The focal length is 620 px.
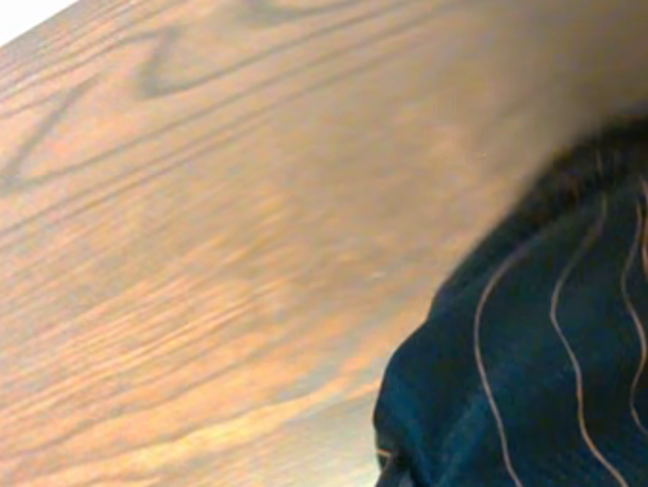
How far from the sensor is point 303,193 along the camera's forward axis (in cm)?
41.3

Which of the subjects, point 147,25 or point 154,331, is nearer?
point 154,331

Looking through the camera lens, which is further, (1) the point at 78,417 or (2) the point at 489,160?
(1) the point at 78,417

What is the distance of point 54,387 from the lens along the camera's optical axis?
0.47 m

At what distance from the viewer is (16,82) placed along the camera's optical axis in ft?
1.68

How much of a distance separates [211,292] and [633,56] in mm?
305

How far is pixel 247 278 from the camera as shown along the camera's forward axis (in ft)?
1.38

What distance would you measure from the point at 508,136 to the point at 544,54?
0.179 feet

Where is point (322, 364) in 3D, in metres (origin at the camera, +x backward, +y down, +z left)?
(-0.393, 0.077, 0.000)

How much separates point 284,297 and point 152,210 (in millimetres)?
117

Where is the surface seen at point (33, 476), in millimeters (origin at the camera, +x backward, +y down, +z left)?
(-463, 165, 201)

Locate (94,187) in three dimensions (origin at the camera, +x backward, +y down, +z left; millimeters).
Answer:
(-474, -39, 161)

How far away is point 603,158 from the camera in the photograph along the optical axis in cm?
34.0

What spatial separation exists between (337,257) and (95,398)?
199mm

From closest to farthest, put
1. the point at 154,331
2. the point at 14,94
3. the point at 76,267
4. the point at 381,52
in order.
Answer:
the point at 381,52, the point at 154,331, the point at 76,267, the point at 14,94

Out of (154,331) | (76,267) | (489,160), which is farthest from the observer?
(76,267)

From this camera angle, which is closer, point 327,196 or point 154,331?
point 327,196

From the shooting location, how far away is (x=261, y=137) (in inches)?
16.89

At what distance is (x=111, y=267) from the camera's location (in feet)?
1.51

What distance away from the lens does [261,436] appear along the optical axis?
402 millimetres

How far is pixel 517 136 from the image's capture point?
1.195ft

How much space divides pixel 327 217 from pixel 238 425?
146 millimetres

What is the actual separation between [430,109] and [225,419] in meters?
0.24
